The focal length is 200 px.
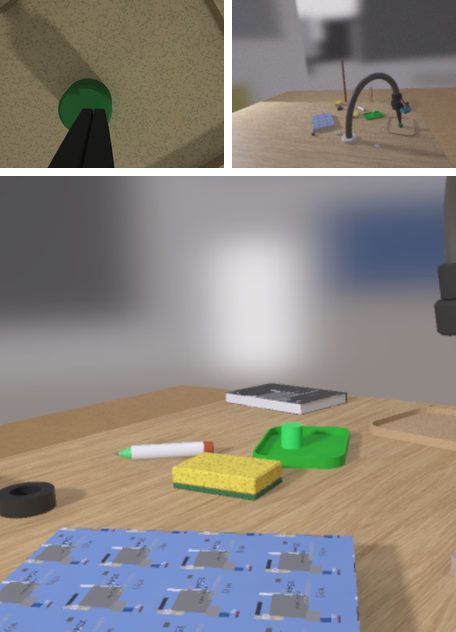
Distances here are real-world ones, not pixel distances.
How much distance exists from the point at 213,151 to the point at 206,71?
59mm

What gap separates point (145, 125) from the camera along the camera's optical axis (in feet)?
0.459

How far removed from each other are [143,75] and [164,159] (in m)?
0.065

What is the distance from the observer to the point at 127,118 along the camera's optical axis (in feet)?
0.455

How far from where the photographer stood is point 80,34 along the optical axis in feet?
0.411

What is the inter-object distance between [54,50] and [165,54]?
0.070 metres

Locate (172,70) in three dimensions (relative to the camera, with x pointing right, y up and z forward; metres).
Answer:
(0.039, 0.009, 0.131)

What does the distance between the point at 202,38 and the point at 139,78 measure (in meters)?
0.046

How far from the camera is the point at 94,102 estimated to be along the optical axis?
115 millimetres

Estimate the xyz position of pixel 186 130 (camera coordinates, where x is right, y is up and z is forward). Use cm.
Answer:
(5.2, -3.3, 14.1)

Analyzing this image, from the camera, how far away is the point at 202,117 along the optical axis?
0.455ft

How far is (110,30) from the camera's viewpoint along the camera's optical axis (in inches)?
4.91

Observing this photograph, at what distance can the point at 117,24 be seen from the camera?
12.4 centimetres

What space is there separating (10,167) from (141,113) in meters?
0.103

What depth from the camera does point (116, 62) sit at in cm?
12.9

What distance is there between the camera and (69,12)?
4.81 inches

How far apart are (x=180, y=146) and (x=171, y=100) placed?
0.036 meters

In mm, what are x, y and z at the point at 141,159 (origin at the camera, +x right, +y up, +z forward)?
(21, -55, 146)
